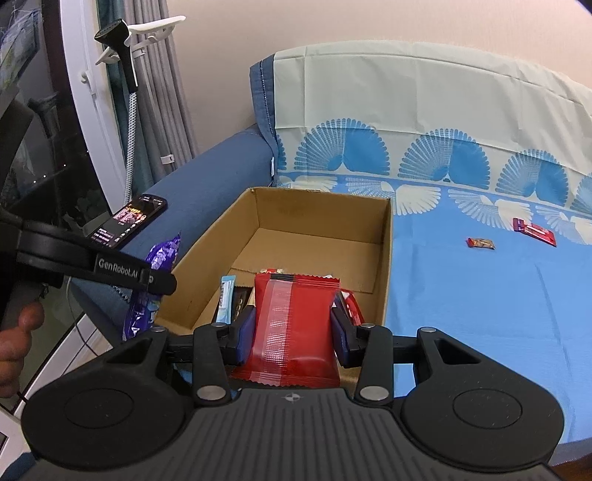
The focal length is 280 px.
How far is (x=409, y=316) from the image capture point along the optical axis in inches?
16.49

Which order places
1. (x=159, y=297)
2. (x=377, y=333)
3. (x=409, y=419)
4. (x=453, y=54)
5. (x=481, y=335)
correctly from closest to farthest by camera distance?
(x=409, y=419) → (x=377, y=333) → (x=159, y=297) → (x=481, y=335) → (x=453, y=54)

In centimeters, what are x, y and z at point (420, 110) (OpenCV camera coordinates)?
(33.8, -36.7, 62.0)

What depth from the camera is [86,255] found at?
0.390 feet

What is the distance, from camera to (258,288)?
15.2 cm

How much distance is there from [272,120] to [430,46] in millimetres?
517

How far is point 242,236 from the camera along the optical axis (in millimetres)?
542

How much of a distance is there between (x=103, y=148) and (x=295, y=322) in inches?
48.08

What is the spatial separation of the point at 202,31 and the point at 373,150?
0.81m

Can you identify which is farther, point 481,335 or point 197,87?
point 197,87

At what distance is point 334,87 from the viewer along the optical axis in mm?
667

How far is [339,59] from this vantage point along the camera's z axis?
629mm

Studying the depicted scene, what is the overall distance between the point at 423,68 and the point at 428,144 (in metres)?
0.22

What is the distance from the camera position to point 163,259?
21.4cm

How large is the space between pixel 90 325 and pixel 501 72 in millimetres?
1744

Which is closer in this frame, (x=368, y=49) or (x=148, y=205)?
(x=148, y=205)

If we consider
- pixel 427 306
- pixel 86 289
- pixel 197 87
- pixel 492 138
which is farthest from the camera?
pixel 197 87

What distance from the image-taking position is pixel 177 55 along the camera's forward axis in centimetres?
88.1

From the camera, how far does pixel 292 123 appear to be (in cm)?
74.5

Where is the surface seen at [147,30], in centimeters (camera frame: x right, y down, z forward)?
(-42.2, -62.6, 52.7)

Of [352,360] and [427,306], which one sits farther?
[427,306]

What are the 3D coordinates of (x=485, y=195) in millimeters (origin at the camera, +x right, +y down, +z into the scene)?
(546, -147, 646)

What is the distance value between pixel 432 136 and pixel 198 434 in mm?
791
